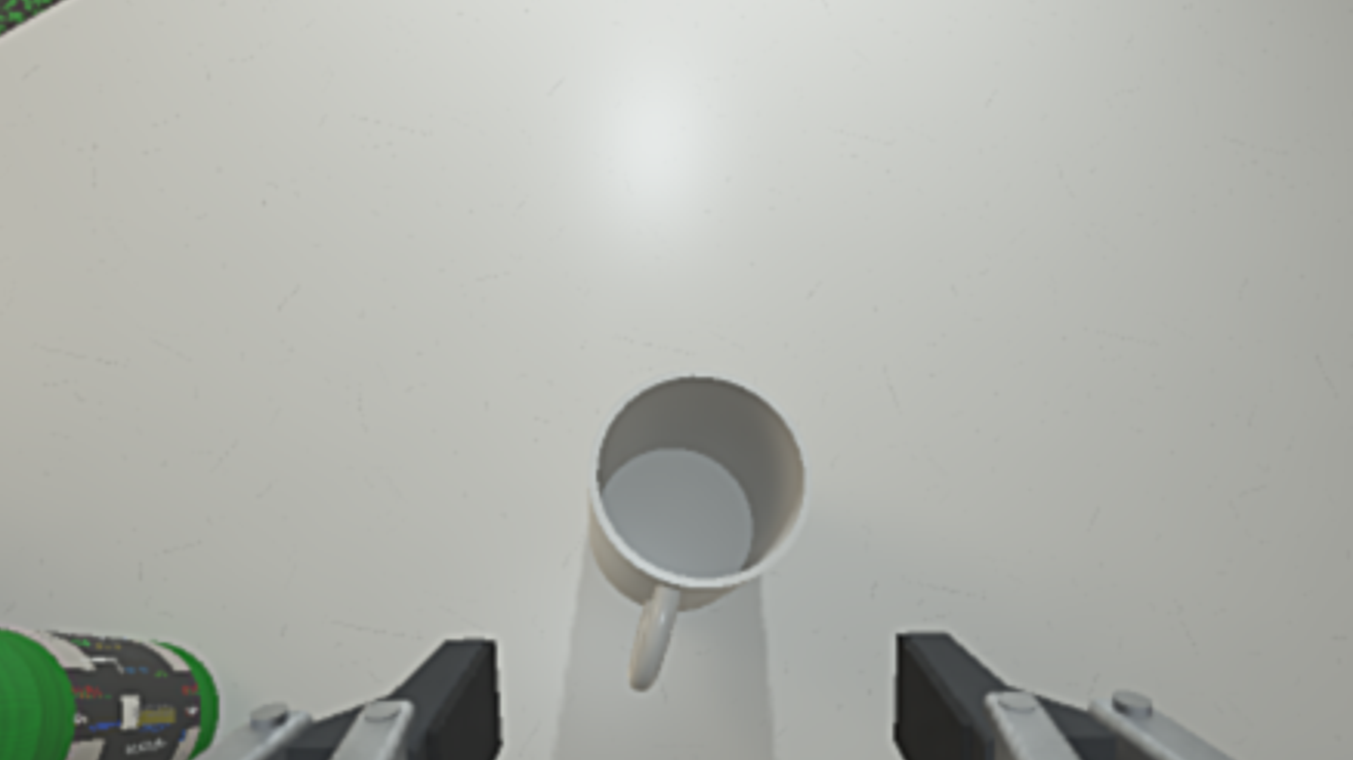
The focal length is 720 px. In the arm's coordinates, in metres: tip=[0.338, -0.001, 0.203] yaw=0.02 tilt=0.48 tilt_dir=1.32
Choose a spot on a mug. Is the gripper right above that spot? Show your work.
Mug: pixel (693, 498)
Going straight down, the gripper lands at: (641, 684)
Gap right in the picture: about 0.030 m
Gap up in the picture: about 0.084 m
Picture right, in the arm's axes = (cos(yaw), sin(yaw)) = (cos(0.02), sin(0.02)) = (1.000, 0.020)
Picture up, in the arm's axes = (-sin(yaw), cos(yaw)) = (-0.020, 1.000)
Move = gap right * picture right + gap up * picture up = 0.030 * (1.000, 0.020) + 0.084 * (-0.020, 1.000) = (0.028, 0.085) m
New position = tip + move = (0.338, -0.001) + (0.028, 0.085) = (0.366, 0.084) m
Length of the move = sqrt(0.028^2 + 0.085^2) = 0.089 m
Lined up (within 0.02 m)? 0.089 >= 0.02, so no
